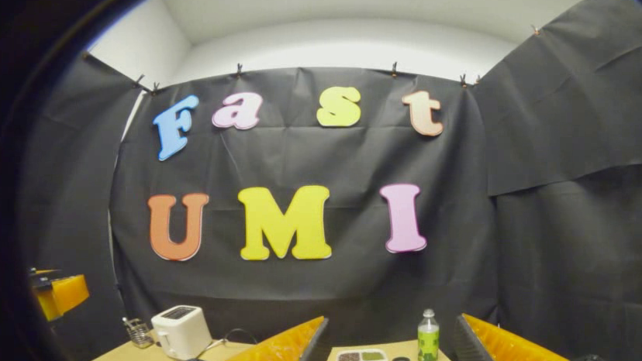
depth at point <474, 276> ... 80.0 centimeters
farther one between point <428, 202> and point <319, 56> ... Point <319, 56>
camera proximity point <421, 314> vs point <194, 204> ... Point <421, 314>
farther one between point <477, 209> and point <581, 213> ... Point <477, 209>
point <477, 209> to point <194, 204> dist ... 119.0 centimeters
